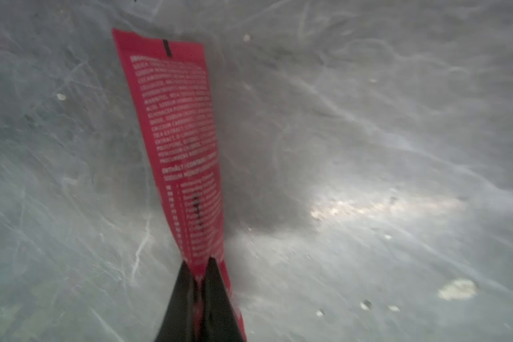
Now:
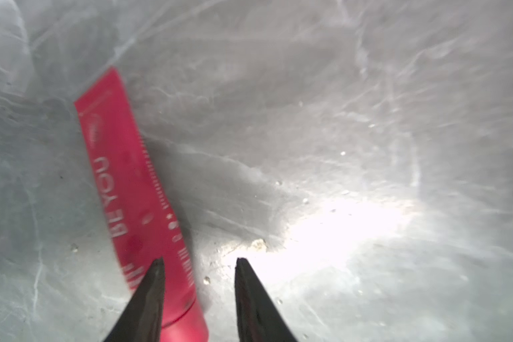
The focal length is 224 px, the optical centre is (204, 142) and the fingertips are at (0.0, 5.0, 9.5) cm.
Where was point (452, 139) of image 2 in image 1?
out of view
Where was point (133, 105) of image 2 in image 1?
[327, 62]
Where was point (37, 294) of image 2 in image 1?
[138, 262]
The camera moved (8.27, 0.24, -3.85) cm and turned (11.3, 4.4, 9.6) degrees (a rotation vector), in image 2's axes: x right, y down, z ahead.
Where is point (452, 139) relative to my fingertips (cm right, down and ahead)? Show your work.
In image 1: out of view, so can't triangulate
Estimated depth ≈ 11.0 cm
Right of the camera = (x − centre x) × depth / focal length = (452 − 204) × 11.0 / 224 = 12.2 cm
Down from the camera = (y − centre y) × depth / focal length = (139 − 142) × 11.0 / 224 = -0.1 cm
Offset = (right, down, depth) − fingertips = (12.2, -0.1, 11.0) − (0.0, 5.0, 9.5) = (12.2, -5.1, 1.5) cm
Would the fingertips close on that exact spot? no
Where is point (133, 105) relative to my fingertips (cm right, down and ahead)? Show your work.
In image 1: (327, 62)
Lens distortion: small
With the camera's turn undone = (327, 62) rotated by (-11.3, -4.4, -9.6) degrees = (290, 95)
Parallax in x = 290 − 133 = 157 px
Pixels from centre = 290 − 204 = 86 px
Depth = (focal length × move right − pixels from centre × move ahead) / parallax = (224 × 8.27 − 86 × (-3.85)) / 157 = (1852.48 − (-331.1)) / 157 = 2183.58 / 157 = 13.9 cm
Right of the camera ≈ -4.4 cm
Down from the camera ≈ -2.1 cm
Offset = (right, down, depth) − fingertips = (-4.4, -2.1, 13.9) − (0.0, 5.0, 9.5) = (-4.4, -7.1, 4.4) cm
Would the fingertips close on that exact spot? no
